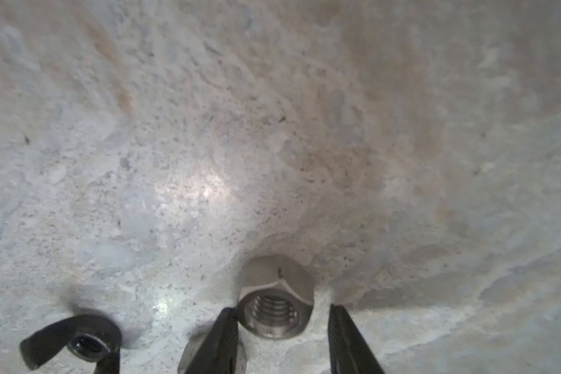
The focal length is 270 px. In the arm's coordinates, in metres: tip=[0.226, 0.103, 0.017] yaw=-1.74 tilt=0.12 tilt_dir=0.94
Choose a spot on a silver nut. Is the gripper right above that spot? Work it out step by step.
Silver nut: at (278, 285)
Where the gripper would land: (279, 323)
Gap right in the picture ≈ 0.000 m
Gap up in the picture ≈ 0.018 m
Picture right, in the arm's axes = (cos(yaw), sin(yaw)) = (cos(-1.74), sin(-1.74)) = (-0.168, -0.986)
Picture up, in the arm's axes = (-sin(yaw), cos(yaw)) = (0.986, -0.168)
Move = gap right * picture right + gap up * picture up = 0.000 * (-0.168, -0.986) + 0.018 * (0.986, -0.168) = (0.018, -0.003) m
New position = tip + move = (0.226, 0.103) + (0.018, -0.003) = (0.244, 0.100) m
Distance to move = sqrt(0.018^2 + (-0.003)^2) = 0.018 m
Lined up (within 0.02 m)? 0.018 < 0.02, so yes
